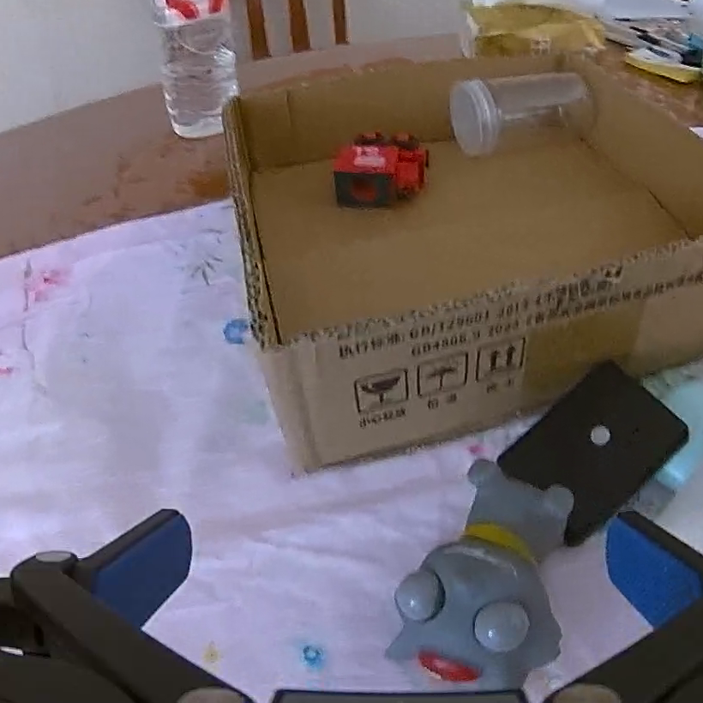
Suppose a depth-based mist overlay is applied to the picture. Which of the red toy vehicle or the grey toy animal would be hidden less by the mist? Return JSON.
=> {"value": "the grey toy animal"}
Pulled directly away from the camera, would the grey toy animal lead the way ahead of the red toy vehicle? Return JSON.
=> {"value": "no"}
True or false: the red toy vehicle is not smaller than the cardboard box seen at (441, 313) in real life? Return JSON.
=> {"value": "false"}
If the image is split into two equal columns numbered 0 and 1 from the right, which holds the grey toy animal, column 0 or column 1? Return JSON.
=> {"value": "column 0"}
